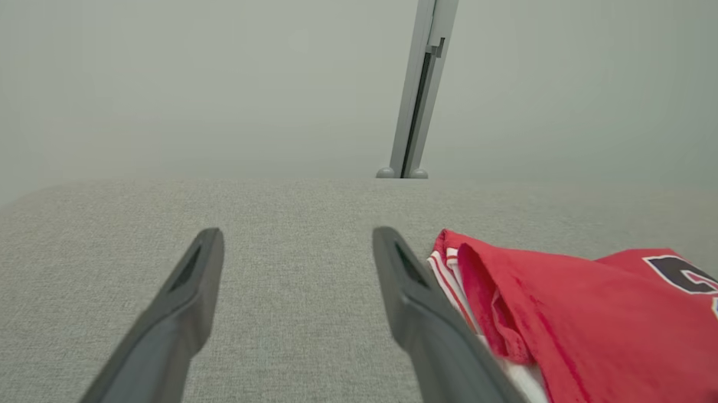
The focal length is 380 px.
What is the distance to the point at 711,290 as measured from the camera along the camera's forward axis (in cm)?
27.7

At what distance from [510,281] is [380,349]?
9.8 cm

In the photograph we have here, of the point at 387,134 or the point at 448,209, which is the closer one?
the point at 448,209

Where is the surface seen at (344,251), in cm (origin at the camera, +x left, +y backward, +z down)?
(1.3, -32.9, 4.5)

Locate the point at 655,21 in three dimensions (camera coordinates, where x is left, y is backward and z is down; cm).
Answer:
(-57.0, -78.1, -34.9)

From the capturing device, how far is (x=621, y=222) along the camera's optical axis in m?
0.453

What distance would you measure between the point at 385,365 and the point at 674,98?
970 millimetres

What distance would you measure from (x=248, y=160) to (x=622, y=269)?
66.5cm

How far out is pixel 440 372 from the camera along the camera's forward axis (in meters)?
0.070

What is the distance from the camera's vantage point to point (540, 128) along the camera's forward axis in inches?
33.78

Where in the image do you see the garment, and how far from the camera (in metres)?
(621, 347), 0.221 metres

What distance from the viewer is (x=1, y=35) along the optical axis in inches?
22.87

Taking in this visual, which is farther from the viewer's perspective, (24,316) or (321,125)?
(321,125)

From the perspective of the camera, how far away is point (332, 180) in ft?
1.522

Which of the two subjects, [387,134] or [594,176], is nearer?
[387,134]

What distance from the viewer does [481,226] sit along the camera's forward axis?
397 mm

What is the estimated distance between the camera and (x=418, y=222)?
38.9 cm

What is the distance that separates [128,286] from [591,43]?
0.895 meters
